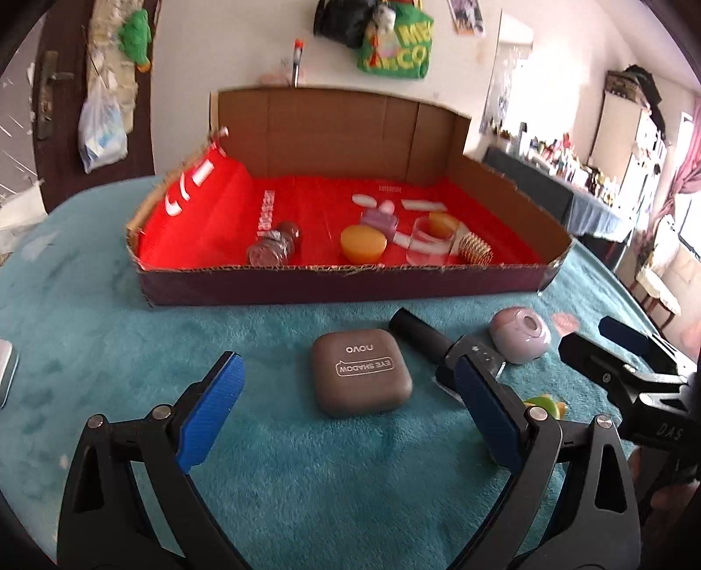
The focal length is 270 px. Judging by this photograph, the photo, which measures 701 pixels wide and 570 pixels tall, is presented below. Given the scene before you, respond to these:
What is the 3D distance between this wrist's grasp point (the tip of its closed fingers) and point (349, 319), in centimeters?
4.8

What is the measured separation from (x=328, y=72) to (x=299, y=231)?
1.156 m

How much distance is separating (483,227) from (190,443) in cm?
35.2

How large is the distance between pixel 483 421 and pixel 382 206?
9.62 inches

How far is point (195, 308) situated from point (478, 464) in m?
0.198

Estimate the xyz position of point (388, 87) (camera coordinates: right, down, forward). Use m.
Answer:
(0.195, -0.920, 1.043)

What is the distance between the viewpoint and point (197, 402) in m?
0.070

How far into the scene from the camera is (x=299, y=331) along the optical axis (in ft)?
0.537

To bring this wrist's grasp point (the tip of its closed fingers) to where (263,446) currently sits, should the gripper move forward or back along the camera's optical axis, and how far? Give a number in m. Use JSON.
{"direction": "back", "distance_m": 0.025}

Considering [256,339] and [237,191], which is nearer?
[256,339]

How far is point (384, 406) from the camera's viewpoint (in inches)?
4.79

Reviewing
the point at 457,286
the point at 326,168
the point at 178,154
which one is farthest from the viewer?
the point at 178,154

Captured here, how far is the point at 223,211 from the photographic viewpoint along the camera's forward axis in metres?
0.243

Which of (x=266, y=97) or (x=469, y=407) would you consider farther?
(x=266, y=97)

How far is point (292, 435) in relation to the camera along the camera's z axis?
0.113m

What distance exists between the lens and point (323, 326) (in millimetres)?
170

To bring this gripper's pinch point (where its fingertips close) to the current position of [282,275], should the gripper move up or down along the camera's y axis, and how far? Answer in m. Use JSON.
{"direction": "up", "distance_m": 0.037}

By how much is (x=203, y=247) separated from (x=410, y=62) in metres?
1.190

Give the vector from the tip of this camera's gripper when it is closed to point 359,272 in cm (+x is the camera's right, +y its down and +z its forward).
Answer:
(0.7, -3.9, 2.5)

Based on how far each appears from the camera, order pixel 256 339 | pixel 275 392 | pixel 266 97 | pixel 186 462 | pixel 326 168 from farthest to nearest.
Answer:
1. pixel 326 168
2. pixel 266 97
3. pixel 256 339
4. pixel 275 392
5. pixel 186 462

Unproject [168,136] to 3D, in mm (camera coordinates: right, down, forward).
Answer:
(-871, -699, 964)

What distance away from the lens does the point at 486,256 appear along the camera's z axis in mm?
231

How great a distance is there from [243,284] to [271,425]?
8.1cm

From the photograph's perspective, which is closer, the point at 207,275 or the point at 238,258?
the point at 207,275

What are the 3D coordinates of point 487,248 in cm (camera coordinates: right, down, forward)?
(13.2, -2.9, 23.0)

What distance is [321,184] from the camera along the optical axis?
356 mm

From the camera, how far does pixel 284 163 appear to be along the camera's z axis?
1.154 feet
